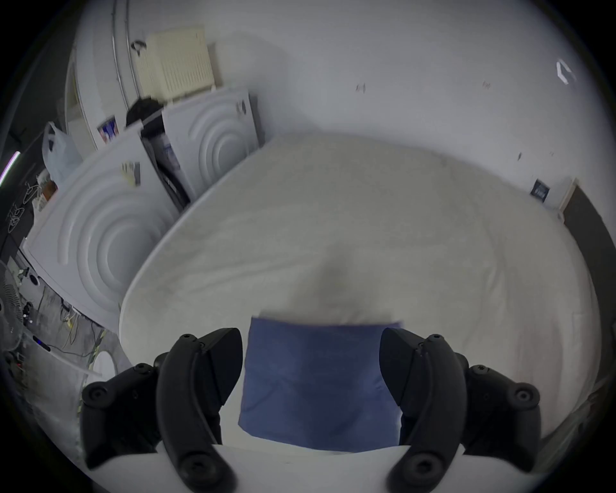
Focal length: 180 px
Quick one: depth of pixel x=294, y=208 in cm?
Answer:
It's 45.8 cm away.
hey which is further back, pixel x=261, y=274 or pixel x=227, y=109
Answer:
My answer is pixel x=227, y=109.
How far away from the viewer does pixel x=302, y=185 sit in cm?
Answer:
About 52.1 cm from the camera.
the depth at pixel x=201, y=305 in cm?
Answer:
Roughly 31.4 cm.
Depth estimate for pixel x=269, y=328, please. (Unit: cm)
Answer:
Looks like 26.5 cm.
What's the range from the camera to pixel x=232, y=166 in cm?
Answer:
It's about 85.5 cm away.
Measure how far pixel x=261, y=274 and pixel x=302, y=185 are from each other. (Unit: cm)
Answer:
Roughly 30.2 cm in a straight line.
